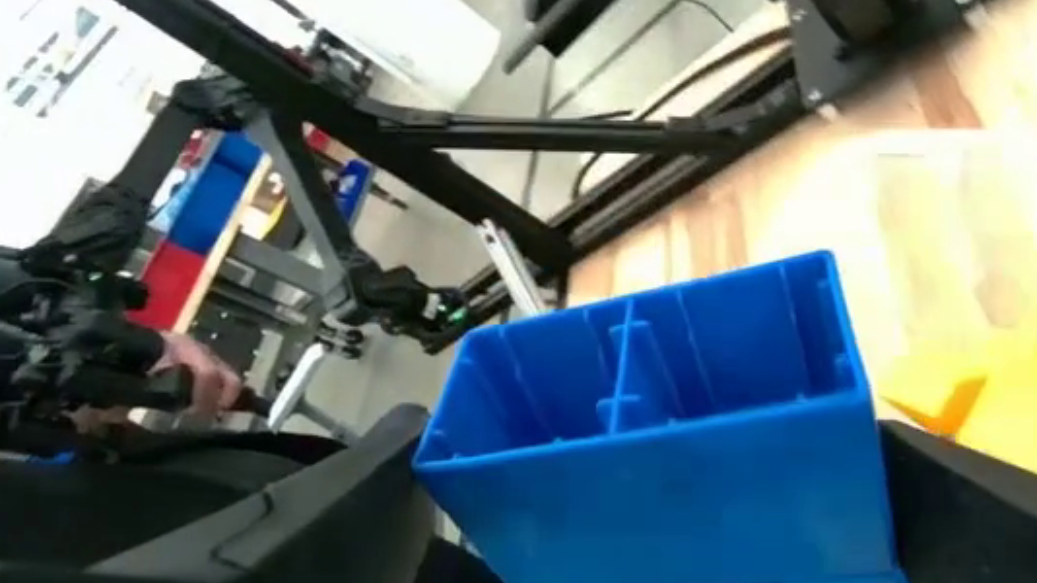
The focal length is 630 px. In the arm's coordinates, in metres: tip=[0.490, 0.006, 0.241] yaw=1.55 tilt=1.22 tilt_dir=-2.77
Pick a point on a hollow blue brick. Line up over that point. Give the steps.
Hollow blue brick: pixel (657, 440)
Spot straight below the gripper: (660, 442)
Gap right in the image: about 0.015 m
Gap up in the image: about -0.014 m
Image right, in the arm's axes = (cos(yaw), sin(yaw)) = (cos(1.55), sin(1.55)) = (0.021, 1.000)
Image up, in the arm's axes = (-sin(yaw), cos(yaw)) = (-1.000, 0.021)
Move = gap right * image right + gap up * image up = 0.015 * (0.021, 1.000) + (-0.014) * (-1.000, 0.021) = (0.014, 0.015) m
Target = tip + move = (0.490, 0.006) + (0.014, 0.015) = (0.504, 0.021) m
Length of the move = sqrt(0.014^2 + 0.015^2) = 0.021 m
Already lined up (within 0.02 m)? 0.021 >= 0.02, so no
